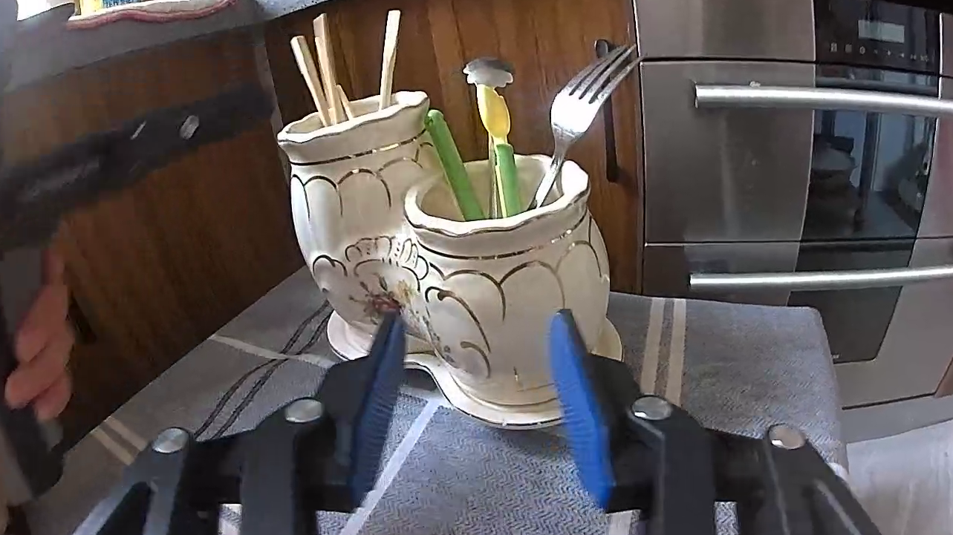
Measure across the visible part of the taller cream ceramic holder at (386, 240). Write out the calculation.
True span ≈ 16.2 cm
Edges: (422, 93), (484, 420)
Span in the image = √((484 - 422)² + (420 - 93)²) = 333 px
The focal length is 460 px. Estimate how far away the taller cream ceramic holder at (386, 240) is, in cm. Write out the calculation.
Depth = focal length · true span / span in the image = 460 · 16.2 / 333 = 22.4 cm
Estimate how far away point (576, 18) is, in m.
0.431
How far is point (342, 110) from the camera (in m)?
0.253
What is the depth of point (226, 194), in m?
0.516
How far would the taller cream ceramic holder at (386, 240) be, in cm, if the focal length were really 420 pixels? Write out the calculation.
Depth = focal length · true span / span in the image = 420 · 16.2 / 333 = 20.4 cm
